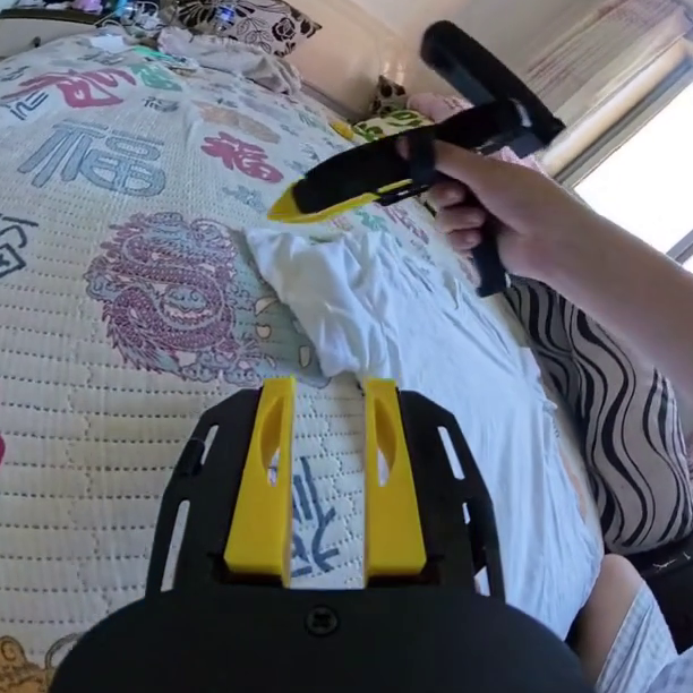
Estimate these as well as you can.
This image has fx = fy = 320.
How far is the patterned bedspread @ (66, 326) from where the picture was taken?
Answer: about 15.6 centimetres
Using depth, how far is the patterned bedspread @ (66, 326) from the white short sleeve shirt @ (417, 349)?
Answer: about 36.4 centimetres
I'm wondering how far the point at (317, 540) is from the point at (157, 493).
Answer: about 10.7 centimetres
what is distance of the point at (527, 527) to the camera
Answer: about 35.4 centimetres
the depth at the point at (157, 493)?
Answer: about 14.6 centimetres
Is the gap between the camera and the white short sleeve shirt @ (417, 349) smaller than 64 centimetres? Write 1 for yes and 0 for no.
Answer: 1
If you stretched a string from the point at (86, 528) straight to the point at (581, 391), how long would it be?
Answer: about 114.7 centimetres
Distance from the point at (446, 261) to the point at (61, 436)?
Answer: about 85.6 centimetres
